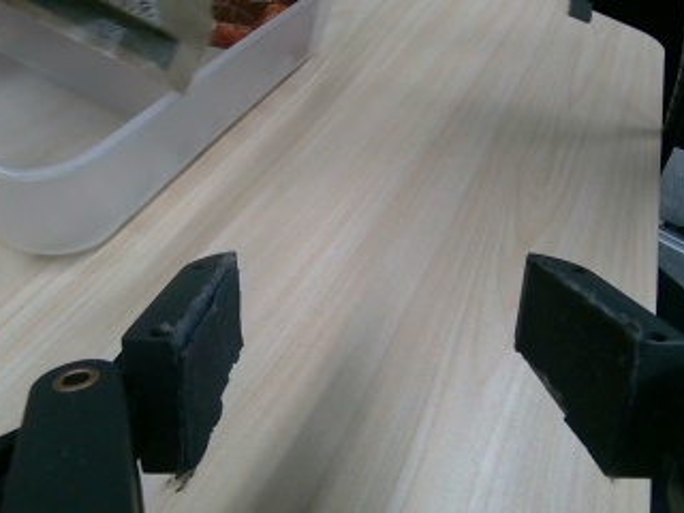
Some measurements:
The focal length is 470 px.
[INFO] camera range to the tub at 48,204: 5 in
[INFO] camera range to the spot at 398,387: 7 in
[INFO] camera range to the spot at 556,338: 3 in
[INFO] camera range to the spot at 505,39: 14 in
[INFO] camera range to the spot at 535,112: 12 in
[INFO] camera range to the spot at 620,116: 13 in
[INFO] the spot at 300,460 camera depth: 6 in
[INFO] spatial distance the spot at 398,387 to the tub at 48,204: 5 in
